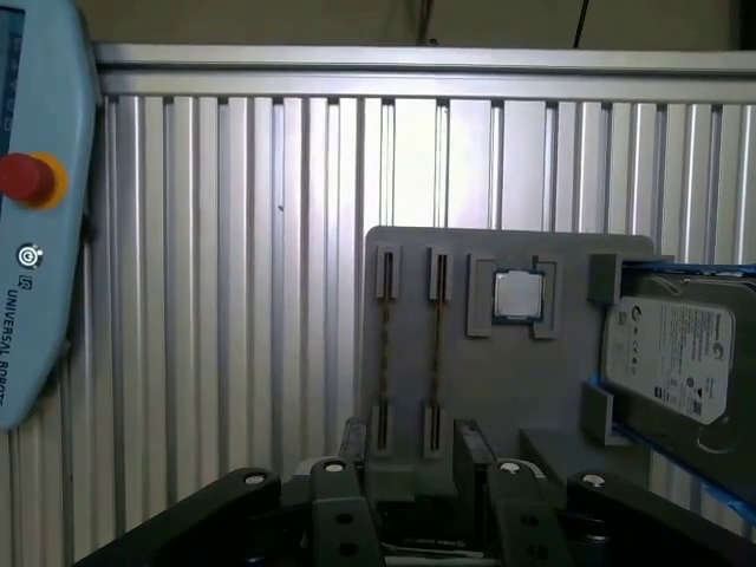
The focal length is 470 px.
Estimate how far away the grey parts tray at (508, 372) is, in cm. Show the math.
Actual span ≈ 16.9 cm
Edge pixels: (363, 354), (598, 363)
Span in the image = √((598 − 363)² + (363 − 354)²) = 235 px
Distance = focal length × actual span / span in the image = 470 × 16.9 / 235 = 33.8 cm
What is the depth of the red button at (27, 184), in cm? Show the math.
Actual span ≈ 2.9 cm
Edge pixels: (27, 155), (27, 202)
Span in the image = 202 − 155 = 47 px
Distance = focal length × actual span / span in the image = 470 × 2.9 / 47 = 29.0 cm
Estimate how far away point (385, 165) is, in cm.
33.6
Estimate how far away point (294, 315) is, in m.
0.34
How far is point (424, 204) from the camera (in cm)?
33.7
